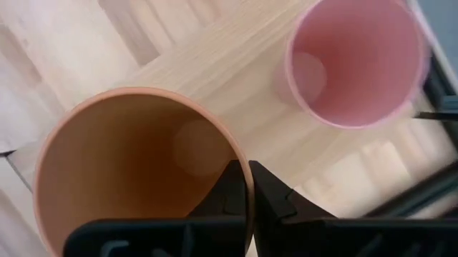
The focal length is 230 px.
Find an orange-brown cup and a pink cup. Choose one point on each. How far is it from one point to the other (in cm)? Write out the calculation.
Orange-brown cup: at (140, 149), depth ≈ 14.4 cm
Pink cup: at (352, 74), depth ≈ 19.7 cm
Offset across the image ≈ 17.2 cm
Depth offset = 19.7 - 14.4 = 5.3 cm
Total distance = √(offset across the image² + depth offset²) = √(17.2² + 5.3²) = 18.0 cm
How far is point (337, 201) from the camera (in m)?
0.299
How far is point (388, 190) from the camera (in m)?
0.298
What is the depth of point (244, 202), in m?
0.067
